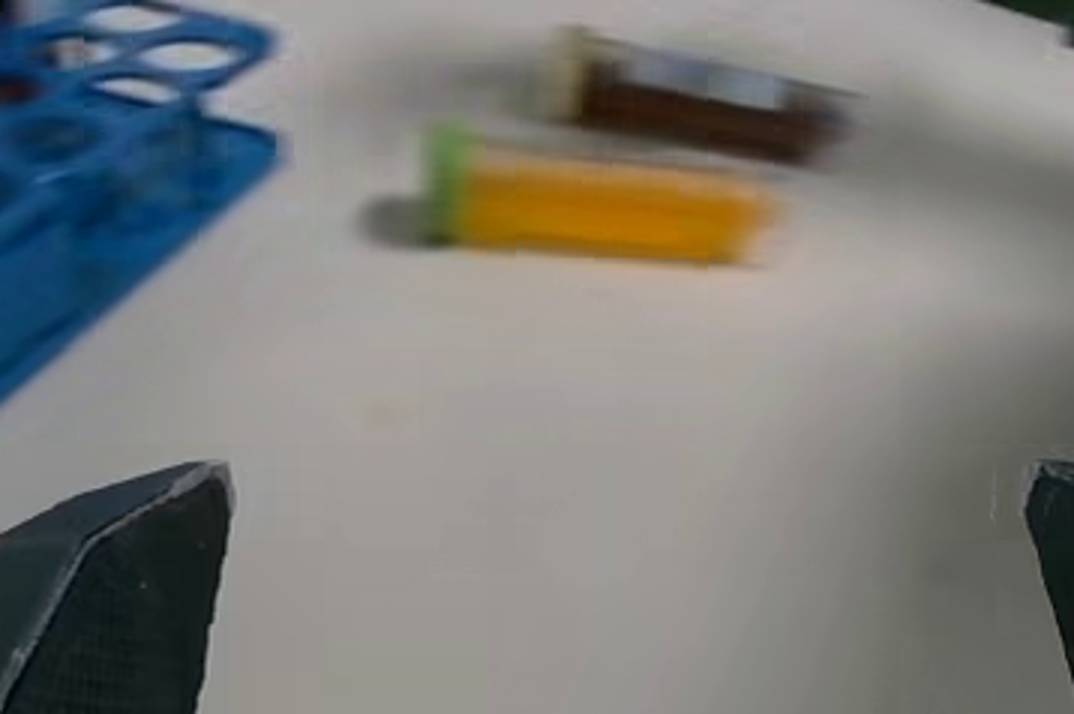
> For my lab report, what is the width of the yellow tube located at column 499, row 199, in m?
0.029 m
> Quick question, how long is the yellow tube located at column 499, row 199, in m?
0.104 m
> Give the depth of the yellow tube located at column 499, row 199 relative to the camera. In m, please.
0.363 m
